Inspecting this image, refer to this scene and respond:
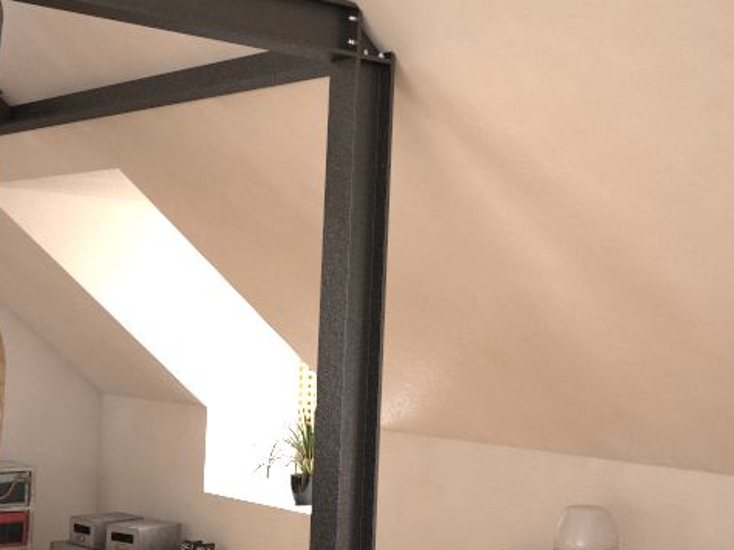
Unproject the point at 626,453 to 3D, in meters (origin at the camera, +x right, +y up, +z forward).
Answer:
(1.00, -0.69, 5.23)

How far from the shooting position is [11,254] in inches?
298

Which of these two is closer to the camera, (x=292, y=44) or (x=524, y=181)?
(x=292, y=44)

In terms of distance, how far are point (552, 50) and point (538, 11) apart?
132mm

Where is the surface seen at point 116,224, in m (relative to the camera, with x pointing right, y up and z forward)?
(-1.31, 0.27, 7.45)

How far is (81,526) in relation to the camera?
26.5ft

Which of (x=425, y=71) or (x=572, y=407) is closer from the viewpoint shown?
(x=425, y=71)

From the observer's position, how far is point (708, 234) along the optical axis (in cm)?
382

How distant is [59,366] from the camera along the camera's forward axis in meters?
8.62

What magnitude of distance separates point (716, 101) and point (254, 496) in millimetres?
4758

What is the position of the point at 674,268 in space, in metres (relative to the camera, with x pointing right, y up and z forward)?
(0.92, 0.02, 4.05)

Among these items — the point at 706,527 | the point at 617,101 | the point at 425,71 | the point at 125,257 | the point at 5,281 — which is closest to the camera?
the point at 617,101

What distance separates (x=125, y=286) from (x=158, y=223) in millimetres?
391

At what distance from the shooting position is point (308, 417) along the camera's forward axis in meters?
7.95

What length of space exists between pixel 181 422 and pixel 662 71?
512 centimetres

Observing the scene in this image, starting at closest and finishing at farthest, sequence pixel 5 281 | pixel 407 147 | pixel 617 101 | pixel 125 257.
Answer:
pixel 617 101, pixel 407 147, pixel 125 257, pixel 5 281

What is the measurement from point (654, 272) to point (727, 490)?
1179mm

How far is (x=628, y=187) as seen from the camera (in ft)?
12.7

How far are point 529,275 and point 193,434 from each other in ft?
12.2

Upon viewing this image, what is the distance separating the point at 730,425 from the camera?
460 cm

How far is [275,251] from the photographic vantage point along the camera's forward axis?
18.4ft

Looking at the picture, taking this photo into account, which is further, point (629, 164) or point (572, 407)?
point (572, 407)

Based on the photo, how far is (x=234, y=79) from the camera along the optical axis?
4.47 meters
